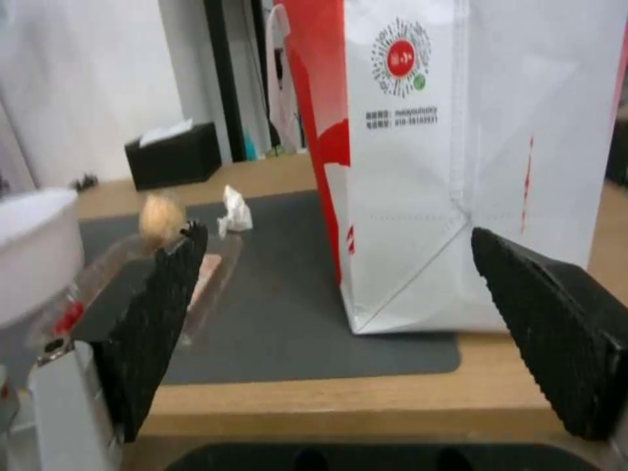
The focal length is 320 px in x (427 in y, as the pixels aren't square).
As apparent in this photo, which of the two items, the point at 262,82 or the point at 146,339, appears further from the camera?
the point at 262,82

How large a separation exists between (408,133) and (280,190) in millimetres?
456

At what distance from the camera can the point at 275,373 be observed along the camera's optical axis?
31.1 cm

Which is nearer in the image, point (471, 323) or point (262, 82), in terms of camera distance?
point (471, 323)

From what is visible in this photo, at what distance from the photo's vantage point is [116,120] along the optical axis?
0.939 m

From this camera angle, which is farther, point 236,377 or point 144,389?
point 236,377

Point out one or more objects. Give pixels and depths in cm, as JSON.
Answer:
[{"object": "bag", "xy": [470, 163], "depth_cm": 25.5}]

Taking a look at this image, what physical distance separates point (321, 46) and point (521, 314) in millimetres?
245

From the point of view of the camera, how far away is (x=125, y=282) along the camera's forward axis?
0.291 ft

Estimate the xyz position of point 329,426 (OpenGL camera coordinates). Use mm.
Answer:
(12, -125, -277)

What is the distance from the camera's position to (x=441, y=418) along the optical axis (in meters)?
0.261

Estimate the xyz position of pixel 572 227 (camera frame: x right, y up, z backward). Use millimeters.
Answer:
(206, 5, -256)

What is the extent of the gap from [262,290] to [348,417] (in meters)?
0.188

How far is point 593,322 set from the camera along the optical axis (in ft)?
0.234

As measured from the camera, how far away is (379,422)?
0.269 metres

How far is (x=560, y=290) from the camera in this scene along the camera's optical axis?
81mm

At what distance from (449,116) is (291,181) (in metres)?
0.500

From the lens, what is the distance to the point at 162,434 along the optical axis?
30.8 cm
